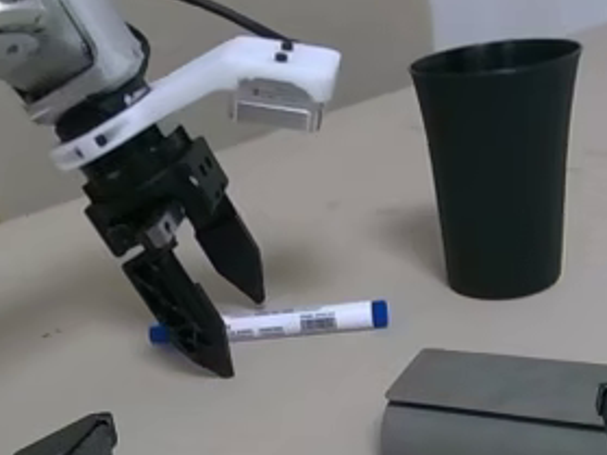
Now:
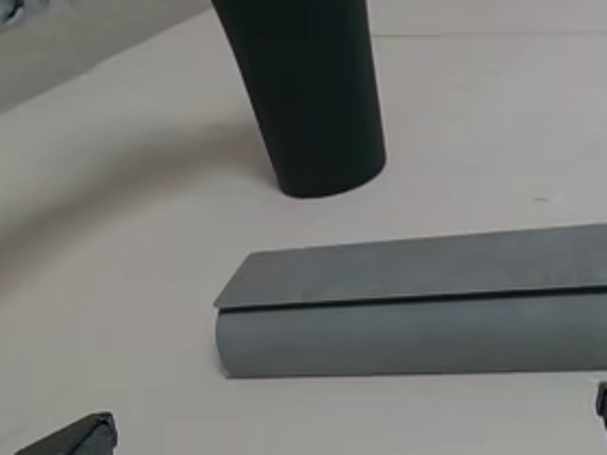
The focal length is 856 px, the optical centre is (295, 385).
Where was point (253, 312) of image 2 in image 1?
[425, 410]
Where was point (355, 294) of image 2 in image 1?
[531, 411]
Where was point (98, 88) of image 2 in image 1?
[273, 154]
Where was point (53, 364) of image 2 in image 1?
[209, 421]
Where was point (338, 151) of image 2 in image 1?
[515, 258]
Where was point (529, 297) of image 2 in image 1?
out of view
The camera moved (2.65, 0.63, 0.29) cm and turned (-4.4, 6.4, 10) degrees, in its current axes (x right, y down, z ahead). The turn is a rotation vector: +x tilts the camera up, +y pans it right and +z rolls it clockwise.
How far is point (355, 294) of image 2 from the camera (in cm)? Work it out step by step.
In image 1: (531, 411)
Lens distortion: small
With the camera's turn undone = (531, 411) rotated by (4.4, -6.4, -10) degrees = (427, 313)
Disparity in x = 427 - 355 = 72 px
Pixels from centre = 427 - 295 = 132 px
Depth = (focal length * move right - pixels from centre * move ahead) / disparity = (856 * 2.65 - 132 * 0.29) / 72 = (2268.4 - 38.28) / 72 = 2230.12 / 72 = 31.0 cm
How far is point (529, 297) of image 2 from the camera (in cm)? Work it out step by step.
In image 1: out of view, so can't triangulate
Estimated depth ~ 28.1 cm
